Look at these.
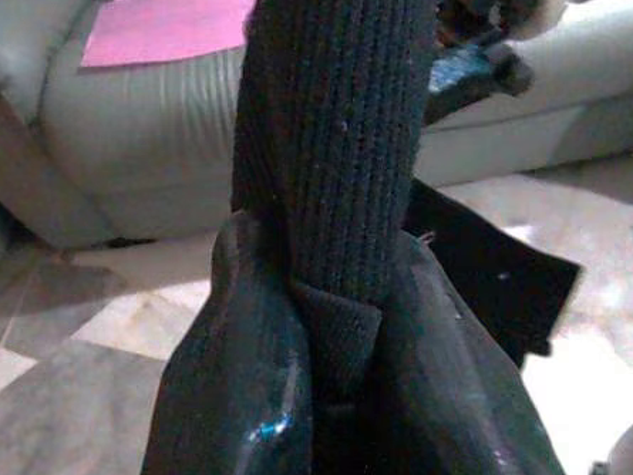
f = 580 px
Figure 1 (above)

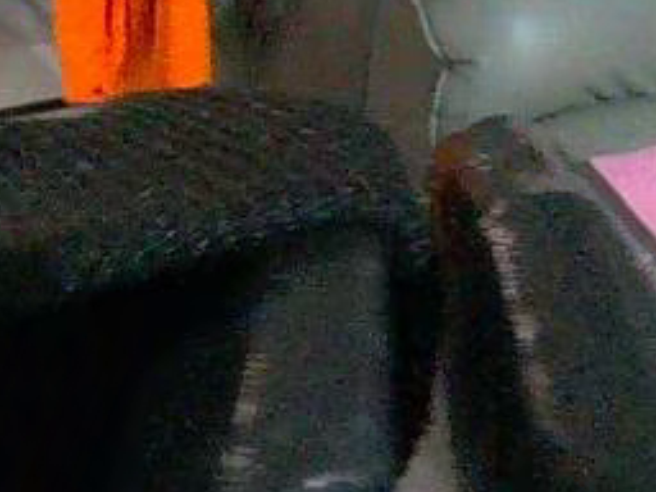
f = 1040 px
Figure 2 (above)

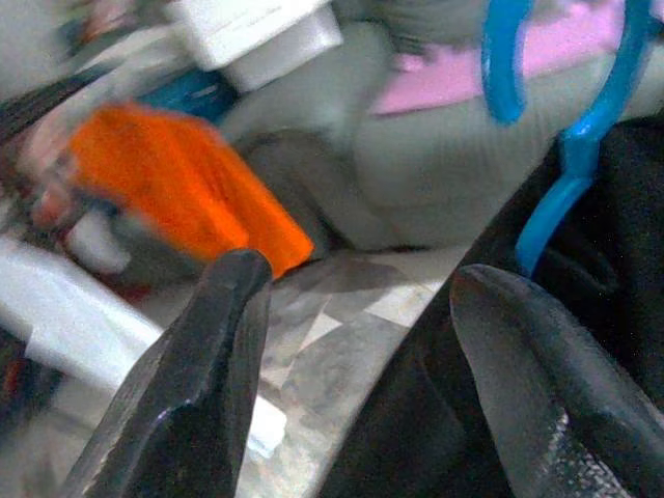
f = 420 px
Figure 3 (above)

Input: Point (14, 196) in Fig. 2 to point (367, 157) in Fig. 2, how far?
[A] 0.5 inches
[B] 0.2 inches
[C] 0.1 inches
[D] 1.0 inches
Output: [D] 1.0 inches
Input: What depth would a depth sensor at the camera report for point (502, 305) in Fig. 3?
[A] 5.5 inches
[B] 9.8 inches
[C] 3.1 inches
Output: [C] 3.1 inches
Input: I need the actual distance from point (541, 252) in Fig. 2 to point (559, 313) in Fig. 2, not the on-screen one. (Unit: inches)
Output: 0.2 inches
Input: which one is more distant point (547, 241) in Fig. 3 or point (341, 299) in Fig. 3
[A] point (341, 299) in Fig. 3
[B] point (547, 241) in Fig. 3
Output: [A] point (341, 299) in Fig. 3
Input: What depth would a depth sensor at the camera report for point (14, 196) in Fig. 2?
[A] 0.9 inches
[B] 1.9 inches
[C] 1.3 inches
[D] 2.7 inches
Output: [D] 2.7 inches
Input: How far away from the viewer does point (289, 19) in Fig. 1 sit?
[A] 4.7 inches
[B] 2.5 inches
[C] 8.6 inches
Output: [B] 2.5 inches
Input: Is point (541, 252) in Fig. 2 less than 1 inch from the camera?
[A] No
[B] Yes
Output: [A] No
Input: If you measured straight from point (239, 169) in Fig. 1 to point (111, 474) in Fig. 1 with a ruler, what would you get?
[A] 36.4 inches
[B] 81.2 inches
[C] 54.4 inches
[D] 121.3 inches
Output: [A] 36.4 inches
